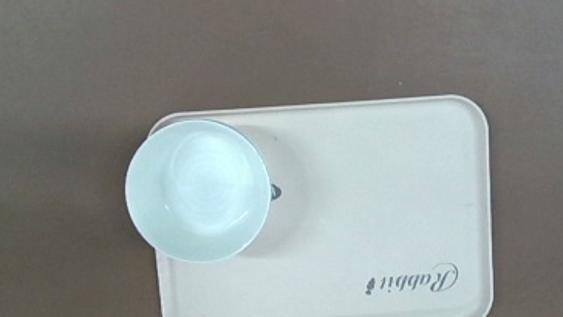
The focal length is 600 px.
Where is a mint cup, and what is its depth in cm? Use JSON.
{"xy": [198, 186], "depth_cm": 52.9}
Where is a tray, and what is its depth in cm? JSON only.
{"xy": [373, 245], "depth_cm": 55.1}
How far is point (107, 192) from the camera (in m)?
0.549
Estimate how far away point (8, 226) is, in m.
0.553
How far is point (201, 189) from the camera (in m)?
0.529
